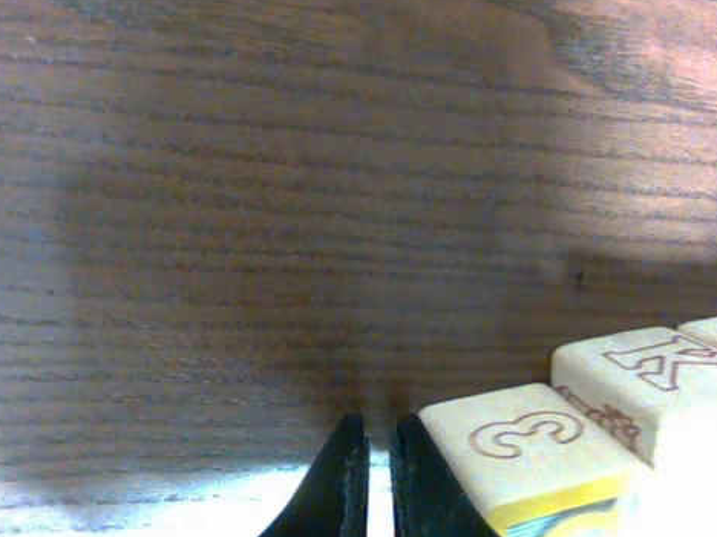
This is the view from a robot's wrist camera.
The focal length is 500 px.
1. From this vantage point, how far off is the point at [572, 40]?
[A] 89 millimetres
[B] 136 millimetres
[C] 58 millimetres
A
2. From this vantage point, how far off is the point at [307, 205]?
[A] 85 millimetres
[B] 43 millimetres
A
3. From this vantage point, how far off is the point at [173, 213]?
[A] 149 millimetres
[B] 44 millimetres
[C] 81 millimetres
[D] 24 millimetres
C
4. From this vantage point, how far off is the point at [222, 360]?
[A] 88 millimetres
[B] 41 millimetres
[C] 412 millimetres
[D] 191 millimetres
A
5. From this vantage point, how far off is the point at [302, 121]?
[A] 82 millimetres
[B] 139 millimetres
A
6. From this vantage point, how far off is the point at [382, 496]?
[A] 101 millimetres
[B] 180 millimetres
A
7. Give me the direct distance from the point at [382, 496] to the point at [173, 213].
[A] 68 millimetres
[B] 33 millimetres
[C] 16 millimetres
A
